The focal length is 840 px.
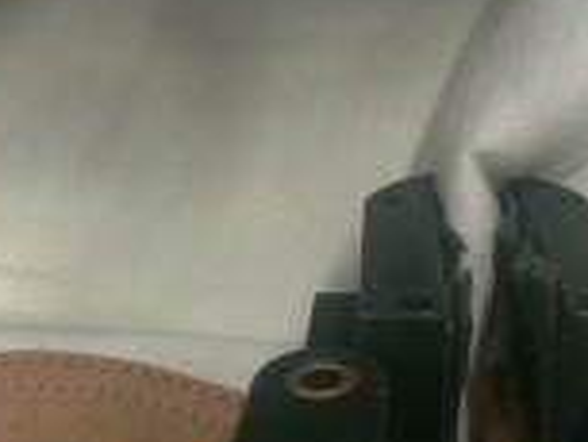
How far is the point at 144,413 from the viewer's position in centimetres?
9.5

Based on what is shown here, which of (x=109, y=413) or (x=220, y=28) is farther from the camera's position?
(x=220, y=28)

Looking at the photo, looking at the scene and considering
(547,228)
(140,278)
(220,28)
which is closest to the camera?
(547,228)

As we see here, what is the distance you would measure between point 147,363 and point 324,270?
23 mm

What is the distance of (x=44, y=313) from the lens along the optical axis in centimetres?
10.9

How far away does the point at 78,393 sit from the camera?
98 mm

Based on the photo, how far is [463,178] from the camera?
99mm

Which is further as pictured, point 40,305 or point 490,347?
point 40,305

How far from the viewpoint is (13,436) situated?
9.8 centimetres

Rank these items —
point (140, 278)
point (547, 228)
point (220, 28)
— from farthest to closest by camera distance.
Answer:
point (220, 28)
point (140, 278)
point (547, 228)

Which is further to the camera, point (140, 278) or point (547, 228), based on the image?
point (140, 278)

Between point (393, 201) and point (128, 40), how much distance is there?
58mm

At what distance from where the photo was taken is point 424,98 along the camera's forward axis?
11.1 centimetres

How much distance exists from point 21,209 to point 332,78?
46mm

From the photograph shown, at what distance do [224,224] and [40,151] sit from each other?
0.033 meters

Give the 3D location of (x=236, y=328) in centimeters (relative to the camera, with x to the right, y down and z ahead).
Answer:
(-0.7, 1.3, 10.1)

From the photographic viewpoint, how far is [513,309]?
86mm

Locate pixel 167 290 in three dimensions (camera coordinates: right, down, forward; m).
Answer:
(-0.015, 0.009, 0.106)

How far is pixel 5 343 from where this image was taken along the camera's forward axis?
0.105 metres

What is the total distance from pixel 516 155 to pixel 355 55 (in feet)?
0.104

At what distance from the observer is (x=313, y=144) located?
0.112 metres

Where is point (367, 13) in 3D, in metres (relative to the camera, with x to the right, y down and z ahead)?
(0.011, -0.031, 0.124)
